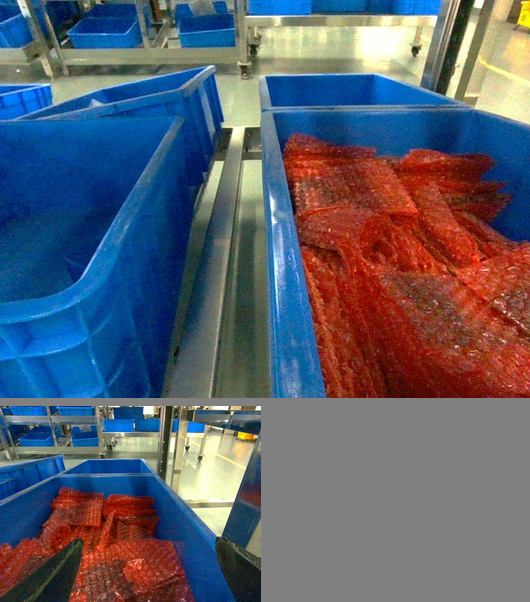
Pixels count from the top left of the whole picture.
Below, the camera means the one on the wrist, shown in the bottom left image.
Measured sideways from the fingers, the position of the blue bin at (191, 528) is 2.9 inches right.
The range from the camera to the blue bin at (191, 528) is 9.3 inches.
